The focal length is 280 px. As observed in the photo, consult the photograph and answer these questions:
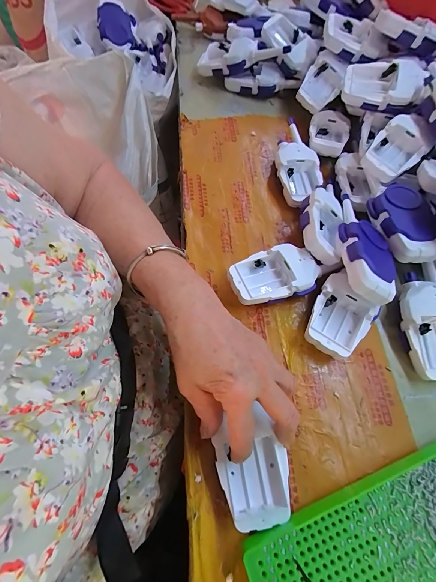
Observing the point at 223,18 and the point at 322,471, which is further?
the point at 223,18

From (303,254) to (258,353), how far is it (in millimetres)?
163

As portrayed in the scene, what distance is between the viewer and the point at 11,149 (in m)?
0.194

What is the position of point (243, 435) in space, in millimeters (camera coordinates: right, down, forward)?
(19, 109, 209)

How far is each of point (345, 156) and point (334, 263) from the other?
20.3 centimetres

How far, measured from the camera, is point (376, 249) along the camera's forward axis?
0.310 metres

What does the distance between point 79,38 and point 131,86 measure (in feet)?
0.793

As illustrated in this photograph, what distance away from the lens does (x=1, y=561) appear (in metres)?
0.121

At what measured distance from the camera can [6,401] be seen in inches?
5.54

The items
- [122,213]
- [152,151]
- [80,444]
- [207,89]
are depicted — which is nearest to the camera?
[80,444]

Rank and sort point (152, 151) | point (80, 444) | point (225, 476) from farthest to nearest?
1. point (152, 151)
2. point (225, 476)
3. point (80, 444)

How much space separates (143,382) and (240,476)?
126mm

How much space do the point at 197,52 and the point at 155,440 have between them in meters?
0.699

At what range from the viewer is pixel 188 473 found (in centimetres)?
25.3

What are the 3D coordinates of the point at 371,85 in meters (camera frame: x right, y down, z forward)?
(0.227, -0.304, 0.411)

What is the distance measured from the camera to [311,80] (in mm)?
481

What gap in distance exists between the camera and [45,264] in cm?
16.8

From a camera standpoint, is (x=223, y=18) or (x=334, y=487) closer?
(x=334, y=487)

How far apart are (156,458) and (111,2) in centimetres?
81.0

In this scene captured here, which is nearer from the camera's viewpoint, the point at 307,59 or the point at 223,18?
the point at 307,59

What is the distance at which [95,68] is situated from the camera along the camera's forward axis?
0.442 metres

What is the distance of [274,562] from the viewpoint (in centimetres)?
22.6

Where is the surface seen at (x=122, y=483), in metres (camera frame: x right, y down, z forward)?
(-0.086, 0.173, 0.248)
